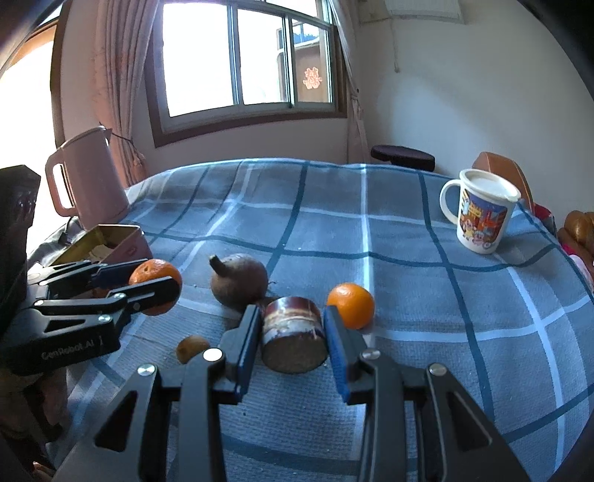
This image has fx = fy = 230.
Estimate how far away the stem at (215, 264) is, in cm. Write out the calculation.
Real size ≈ 1.9 cm
Opposite edges: (209, 257), (226, 275)
Size in the image = sqrt((226 - 209)^2 + (275 - 257)^2) = 25 px
Distance = focal length * real size / size in the image = 230 * 1.9 / 25 = 17.5 cm
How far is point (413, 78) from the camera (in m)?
1.516
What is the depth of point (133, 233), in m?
0.237
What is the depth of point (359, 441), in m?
0.095
